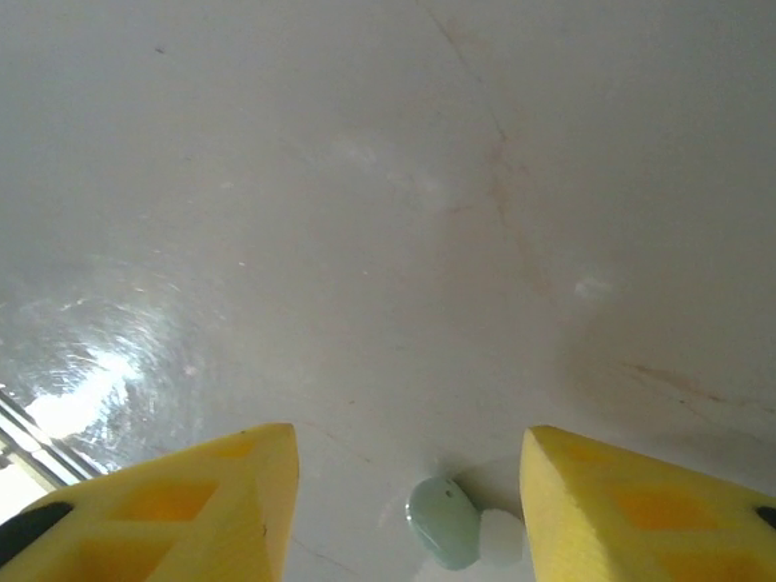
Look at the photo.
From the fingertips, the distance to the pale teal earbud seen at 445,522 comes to 0.04 metres.
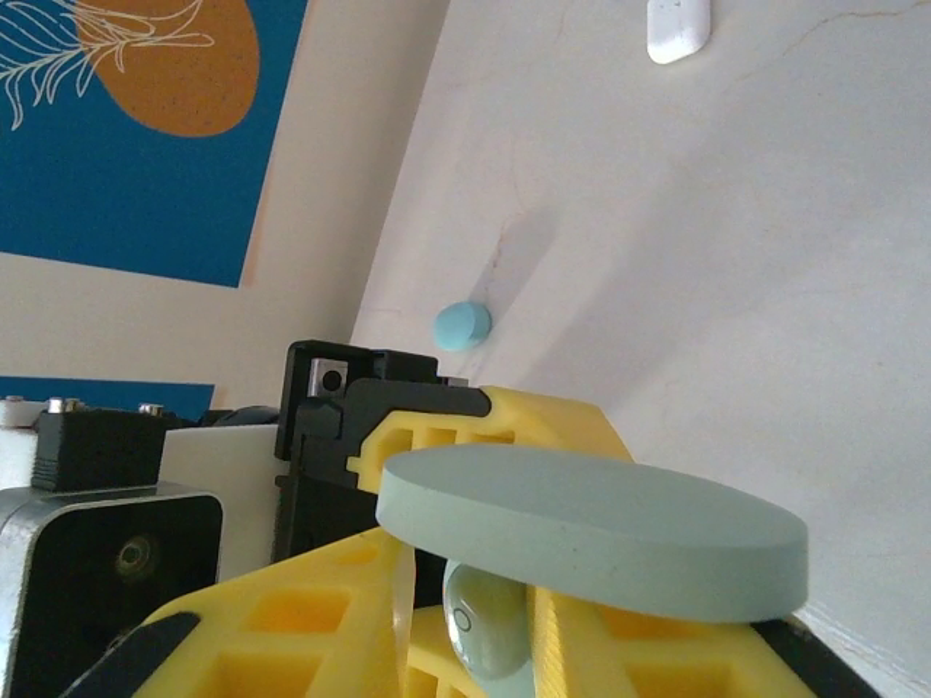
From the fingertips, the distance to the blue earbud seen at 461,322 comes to 0.44 metres.
